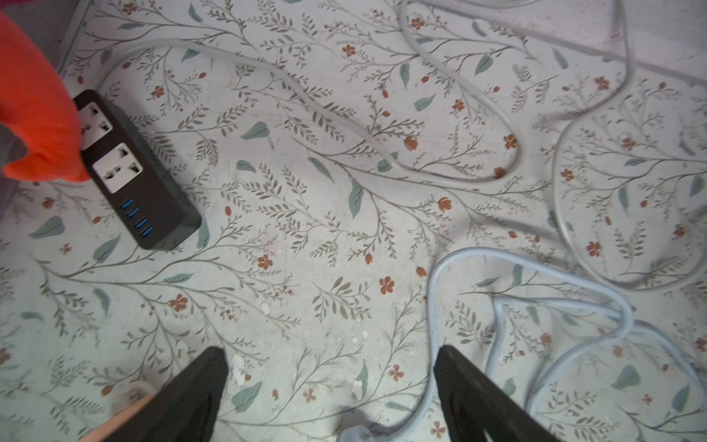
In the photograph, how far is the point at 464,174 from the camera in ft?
0.898

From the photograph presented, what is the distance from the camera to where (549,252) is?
0.263 m

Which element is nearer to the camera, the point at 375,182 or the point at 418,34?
the point at 375,182

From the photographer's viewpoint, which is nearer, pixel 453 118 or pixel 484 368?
pixel 484 368

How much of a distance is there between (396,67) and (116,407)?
0.435 m

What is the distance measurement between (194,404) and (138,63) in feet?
1.151

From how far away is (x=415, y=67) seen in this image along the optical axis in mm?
292

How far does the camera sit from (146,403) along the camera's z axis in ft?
0.209

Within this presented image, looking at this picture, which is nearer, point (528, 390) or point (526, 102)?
point (528, 390)

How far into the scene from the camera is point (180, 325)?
242mm

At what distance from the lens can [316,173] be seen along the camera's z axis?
269 millimetres

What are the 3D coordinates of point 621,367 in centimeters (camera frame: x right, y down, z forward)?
(28.6, 13.9, 24.7)

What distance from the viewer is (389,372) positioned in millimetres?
241

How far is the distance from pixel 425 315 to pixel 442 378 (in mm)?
175

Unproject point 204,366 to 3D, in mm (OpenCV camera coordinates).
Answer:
(-42, 44, 79)

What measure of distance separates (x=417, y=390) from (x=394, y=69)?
1.063 feet

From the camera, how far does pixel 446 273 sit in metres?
0.257

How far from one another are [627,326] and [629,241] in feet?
0.273

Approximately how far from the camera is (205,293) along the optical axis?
247 mm

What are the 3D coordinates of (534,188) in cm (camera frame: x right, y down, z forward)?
(22.1, -3.2, 27.4)

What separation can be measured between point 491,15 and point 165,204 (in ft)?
1.393
